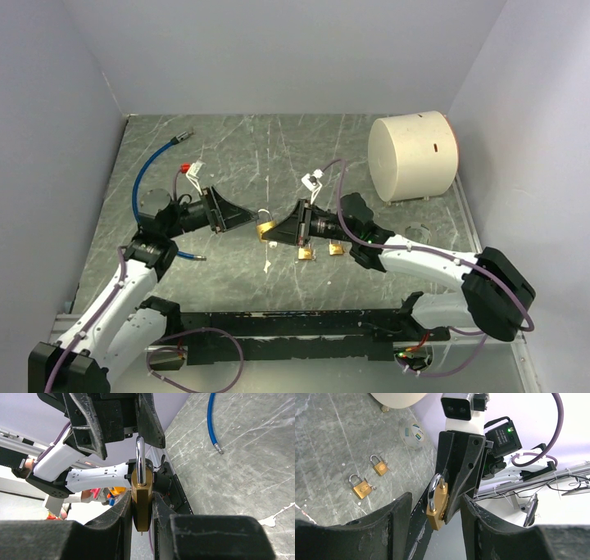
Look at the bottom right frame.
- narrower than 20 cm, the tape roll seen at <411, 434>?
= Yes
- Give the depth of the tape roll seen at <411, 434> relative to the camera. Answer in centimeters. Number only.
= 54.8
